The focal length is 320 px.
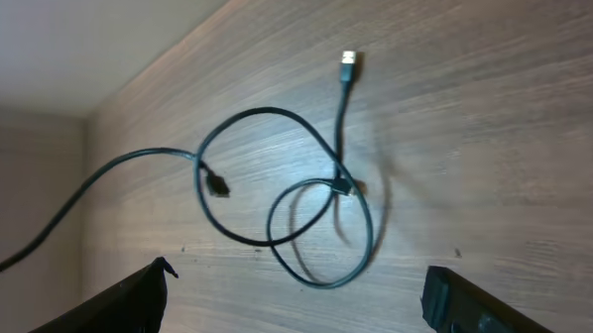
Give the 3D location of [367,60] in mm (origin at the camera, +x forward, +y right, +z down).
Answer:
(325, 72, -107)

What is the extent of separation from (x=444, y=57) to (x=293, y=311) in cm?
31.0

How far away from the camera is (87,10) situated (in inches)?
19.93

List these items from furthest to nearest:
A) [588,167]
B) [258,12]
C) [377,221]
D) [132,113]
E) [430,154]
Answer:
[132,113]
[258,12]
[377,221]
[430,154]
[588,167]

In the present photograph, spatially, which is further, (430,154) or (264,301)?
(264,301)

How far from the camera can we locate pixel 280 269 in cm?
39.1

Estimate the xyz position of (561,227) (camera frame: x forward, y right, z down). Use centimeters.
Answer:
(21.6, 18.1, 4.2)

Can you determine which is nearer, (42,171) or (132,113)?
(132,113)

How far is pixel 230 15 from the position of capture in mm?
489

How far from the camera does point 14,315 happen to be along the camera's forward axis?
0.80 metres

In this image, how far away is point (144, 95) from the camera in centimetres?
69.0

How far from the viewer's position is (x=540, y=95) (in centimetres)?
22.7

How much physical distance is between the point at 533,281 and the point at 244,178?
333 millimetres

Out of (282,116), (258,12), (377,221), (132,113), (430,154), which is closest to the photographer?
(430,154)

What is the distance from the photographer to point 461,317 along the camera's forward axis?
0.08 m

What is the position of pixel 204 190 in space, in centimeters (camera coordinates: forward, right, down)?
(51.0, -14.5, 3.8)

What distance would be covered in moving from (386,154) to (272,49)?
0.718 ft

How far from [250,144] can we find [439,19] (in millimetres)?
269

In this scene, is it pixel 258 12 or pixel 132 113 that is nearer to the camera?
pixel 258 12

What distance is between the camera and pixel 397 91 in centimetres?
30.1

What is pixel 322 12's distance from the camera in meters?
0.37

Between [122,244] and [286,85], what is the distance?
1.861 feet

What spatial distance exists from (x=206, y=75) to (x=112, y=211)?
0.47 meters
